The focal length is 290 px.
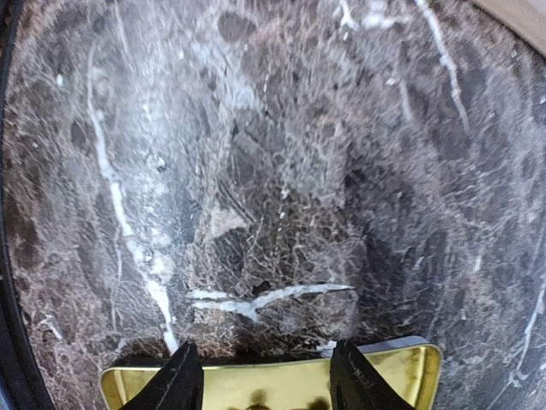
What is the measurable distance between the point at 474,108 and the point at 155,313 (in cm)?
18.5

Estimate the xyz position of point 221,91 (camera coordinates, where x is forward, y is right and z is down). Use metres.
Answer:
(0.114, -0.021, -0.047)

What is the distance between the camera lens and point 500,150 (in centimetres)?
12.4

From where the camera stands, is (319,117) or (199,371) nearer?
(199,371)

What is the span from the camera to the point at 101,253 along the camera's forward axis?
118mm

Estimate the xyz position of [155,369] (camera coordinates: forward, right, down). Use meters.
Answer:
(0.117, -0.055, 0.078)

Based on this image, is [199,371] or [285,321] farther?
[285,321]

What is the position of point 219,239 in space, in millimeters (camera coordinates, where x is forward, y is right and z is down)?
(120, -22, 14)

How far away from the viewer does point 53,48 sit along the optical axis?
0.105 meters

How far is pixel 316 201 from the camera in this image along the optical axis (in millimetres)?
121

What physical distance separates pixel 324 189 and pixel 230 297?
0.202 feet

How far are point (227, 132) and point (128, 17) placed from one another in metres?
0.076

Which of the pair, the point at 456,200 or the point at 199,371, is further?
the point at 456,200

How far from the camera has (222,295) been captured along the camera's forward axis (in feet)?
0.404

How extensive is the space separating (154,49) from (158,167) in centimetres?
5.3

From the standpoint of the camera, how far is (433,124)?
0.120 meters

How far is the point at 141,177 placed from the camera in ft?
0.379

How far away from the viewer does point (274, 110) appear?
4.56 inches

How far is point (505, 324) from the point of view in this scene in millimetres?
137

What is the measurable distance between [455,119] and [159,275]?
0.514ft

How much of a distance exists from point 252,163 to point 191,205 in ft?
0.099
